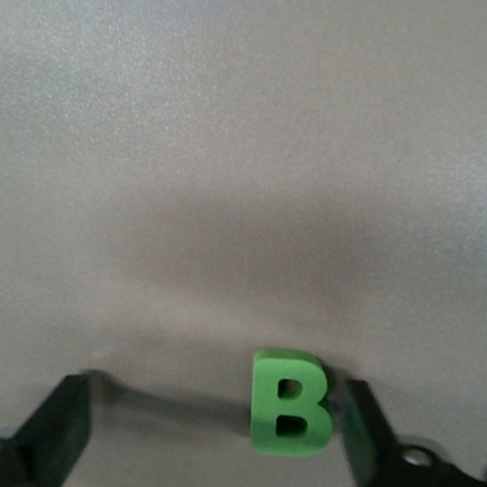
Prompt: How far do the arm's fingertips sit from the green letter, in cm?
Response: The fingertips are 2.8 cm from the green letter.

